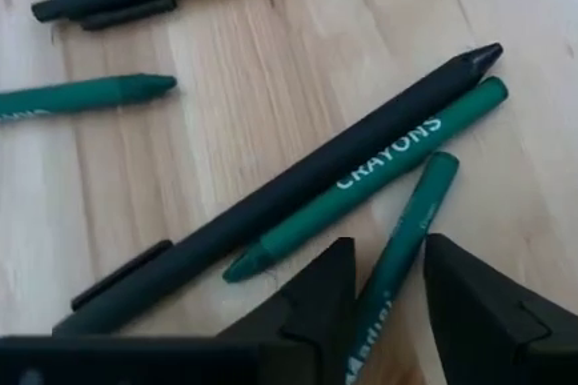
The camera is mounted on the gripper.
| lateral correction for the short green crayon located at (x=402, y=248) | right: 0.2 centimetres |
| the longer green crayon located at (x=370, y=181) target offset from fingertips | left: 0.6 centimetres; up: 1.8 centimetres; forward: 0.8 centimetres |
| sideways move to the black pen | left: 2.8 centimetres |
| the short green crayon located at (x=402, y=248) camera distance | 10.7 centimetres |
| sensor-to-black pen distance | 11.1 centimetres |
